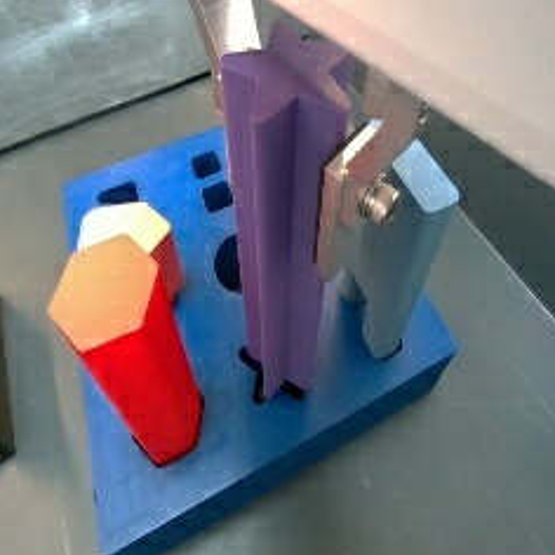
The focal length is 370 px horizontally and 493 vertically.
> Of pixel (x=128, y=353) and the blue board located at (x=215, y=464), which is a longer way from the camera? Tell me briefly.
The blue board located at (x=215, y=464) is more distant.
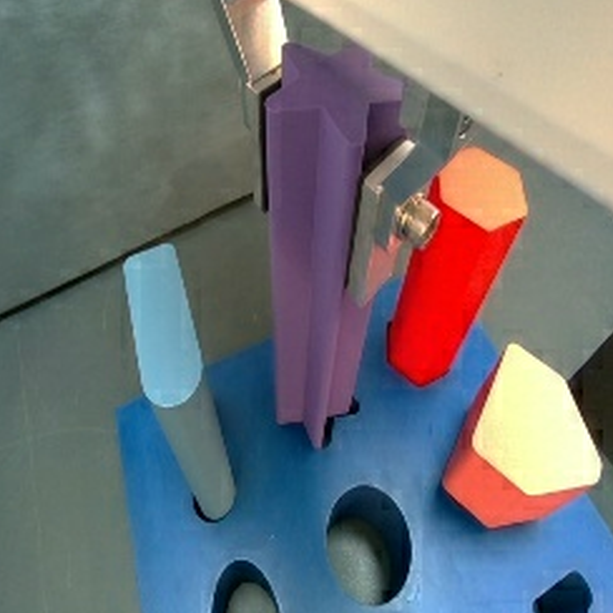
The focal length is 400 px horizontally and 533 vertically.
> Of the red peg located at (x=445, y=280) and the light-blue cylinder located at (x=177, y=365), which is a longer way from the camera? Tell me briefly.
The red peg is more distant.
